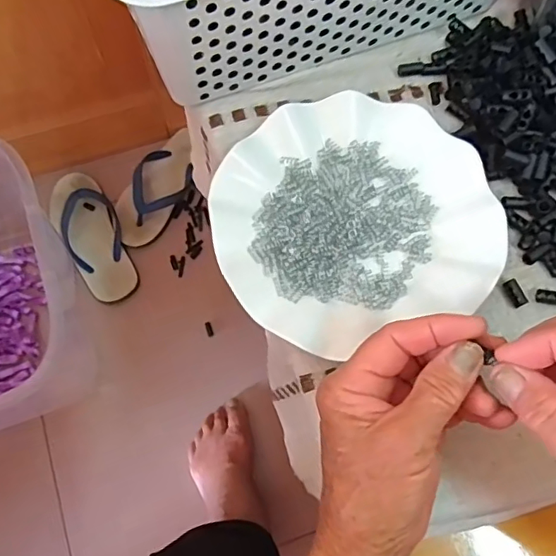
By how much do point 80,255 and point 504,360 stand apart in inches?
28.75

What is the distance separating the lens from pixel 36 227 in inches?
25.14

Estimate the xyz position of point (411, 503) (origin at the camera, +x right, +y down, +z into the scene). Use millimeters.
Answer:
(62, 105, 250)

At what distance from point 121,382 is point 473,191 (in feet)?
2.08

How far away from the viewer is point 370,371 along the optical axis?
10.82 inches

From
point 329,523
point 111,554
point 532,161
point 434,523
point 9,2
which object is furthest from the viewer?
point 111,554

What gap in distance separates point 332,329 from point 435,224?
10.5 centimetres

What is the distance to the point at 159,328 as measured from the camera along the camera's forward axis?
0.86m

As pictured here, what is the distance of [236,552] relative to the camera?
1.386ft

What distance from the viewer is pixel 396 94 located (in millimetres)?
406

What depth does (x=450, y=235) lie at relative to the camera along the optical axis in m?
0.36

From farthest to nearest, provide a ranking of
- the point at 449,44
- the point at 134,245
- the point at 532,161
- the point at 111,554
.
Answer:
the point at 134,245 > the point at 111,554 > the point at 449,44 > the point at 532,161

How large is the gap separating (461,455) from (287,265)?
0.16 metres

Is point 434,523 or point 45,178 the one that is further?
point 45,178

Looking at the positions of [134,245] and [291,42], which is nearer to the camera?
[291,42]

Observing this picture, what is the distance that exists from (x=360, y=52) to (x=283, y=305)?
210mm

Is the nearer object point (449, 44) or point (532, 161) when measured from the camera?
point (532, 161)

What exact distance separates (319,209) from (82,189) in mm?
618

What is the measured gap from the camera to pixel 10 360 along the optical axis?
2.639 ft

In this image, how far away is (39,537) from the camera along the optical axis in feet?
2.46

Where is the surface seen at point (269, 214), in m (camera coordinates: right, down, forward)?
(-0.006, -0.042, 0.359)

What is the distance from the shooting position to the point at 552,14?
0.37 meters

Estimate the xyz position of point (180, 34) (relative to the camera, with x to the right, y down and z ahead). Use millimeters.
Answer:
(-58, -146, 323)
